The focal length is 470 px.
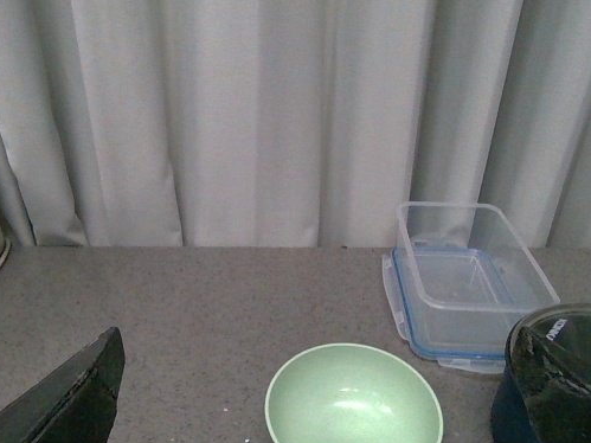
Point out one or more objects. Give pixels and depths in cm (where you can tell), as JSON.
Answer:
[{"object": "clear lidded plastic box", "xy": [466, 276]}, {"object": "green bowl", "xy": [353, 421], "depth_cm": 41.0}, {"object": "glass lid", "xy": [590, 335]}]

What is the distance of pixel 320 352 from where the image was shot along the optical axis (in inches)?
16.39

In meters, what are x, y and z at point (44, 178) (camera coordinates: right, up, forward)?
(-0.320, 0.055, 0.583)

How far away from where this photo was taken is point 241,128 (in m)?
0.57

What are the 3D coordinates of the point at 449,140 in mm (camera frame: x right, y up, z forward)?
(196, 104, 616)

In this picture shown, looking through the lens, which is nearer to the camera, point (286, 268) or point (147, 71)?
point (147, 71)

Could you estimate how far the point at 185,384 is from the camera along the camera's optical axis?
442mm

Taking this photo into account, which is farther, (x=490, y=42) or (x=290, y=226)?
(x=290, y=226)

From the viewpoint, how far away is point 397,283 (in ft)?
1.85

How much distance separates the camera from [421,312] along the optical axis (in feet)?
1.51

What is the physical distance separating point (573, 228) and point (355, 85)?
39.2 cm

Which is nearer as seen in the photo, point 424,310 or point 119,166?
point 424,310

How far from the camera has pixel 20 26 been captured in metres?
0.50

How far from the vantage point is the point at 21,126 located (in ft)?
1.78

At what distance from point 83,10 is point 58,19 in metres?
0.06

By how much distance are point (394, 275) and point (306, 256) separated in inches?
4.80

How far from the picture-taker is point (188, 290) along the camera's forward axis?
1.857ft

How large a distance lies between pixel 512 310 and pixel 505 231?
167 millimetres
